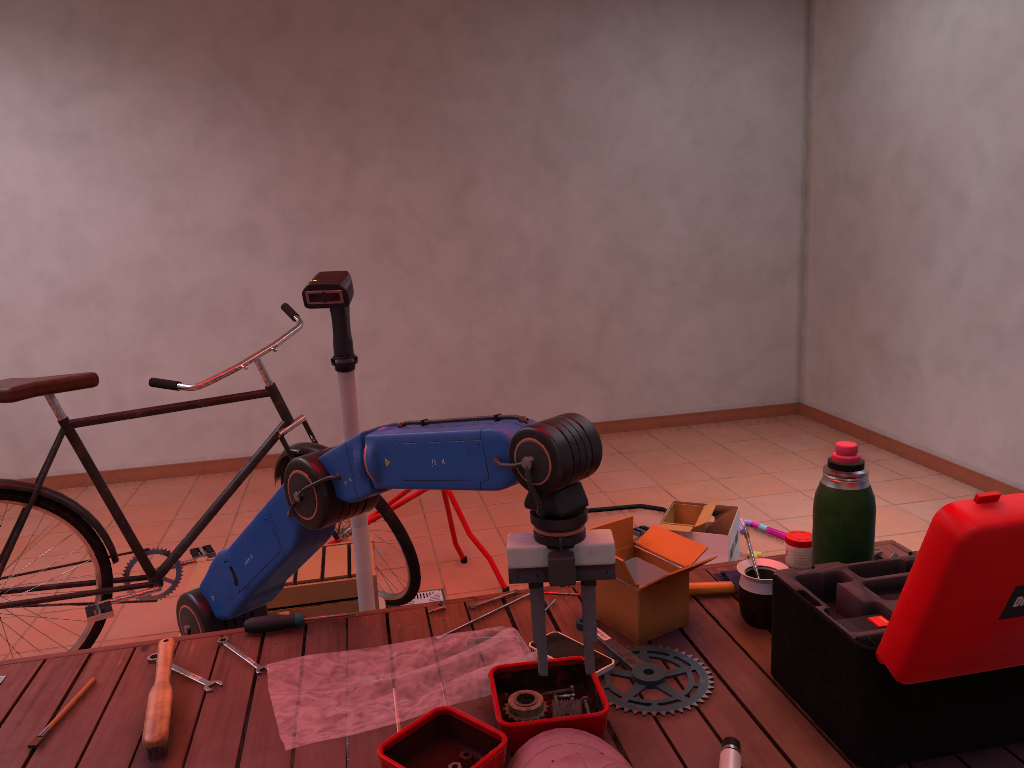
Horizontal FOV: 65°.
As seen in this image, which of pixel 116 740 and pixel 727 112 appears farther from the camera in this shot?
pixel 727 112

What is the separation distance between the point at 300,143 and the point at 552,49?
1523 millimetres

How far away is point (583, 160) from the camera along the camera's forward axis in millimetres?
4777

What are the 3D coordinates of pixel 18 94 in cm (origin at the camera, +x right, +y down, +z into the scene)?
(-252.5, -148.1, 413.8)

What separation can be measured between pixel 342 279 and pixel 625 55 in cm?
359.5

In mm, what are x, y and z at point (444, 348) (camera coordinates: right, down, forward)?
(-403, -212, 4826)

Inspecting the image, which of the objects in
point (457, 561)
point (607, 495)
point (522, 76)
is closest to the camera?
point (457, 561)

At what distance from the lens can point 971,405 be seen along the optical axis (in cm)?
386.0

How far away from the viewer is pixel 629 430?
5153 mm

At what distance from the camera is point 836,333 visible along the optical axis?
192.58 inches

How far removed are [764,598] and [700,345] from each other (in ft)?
13.183

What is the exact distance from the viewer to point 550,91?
4663mm

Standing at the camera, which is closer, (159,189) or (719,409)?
(159,189)

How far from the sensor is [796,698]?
3.545ft

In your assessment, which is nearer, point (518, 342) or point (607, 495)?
point (607, 495)

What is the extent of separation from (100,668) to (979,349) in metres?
3.835

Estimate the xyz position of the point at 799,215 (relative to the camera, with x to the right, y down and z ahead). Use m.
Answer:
(1.818, -1.065, 5.114)

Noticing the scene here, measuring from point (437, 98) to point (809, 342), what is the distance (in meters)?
2.762

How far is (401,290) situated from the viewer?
15.455ft

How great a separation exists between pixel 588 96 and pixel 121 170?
2611 mm

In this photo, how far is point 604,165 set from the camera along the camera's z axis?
4.807 meters

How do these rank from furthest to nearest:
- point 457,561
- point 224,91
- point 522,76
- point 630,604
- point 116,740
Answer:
1. point 522,76
2. point 224,91
3. point 457,561
4. point 630,604
5. point 116,740

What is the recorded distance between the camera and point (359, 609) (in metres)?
2.012
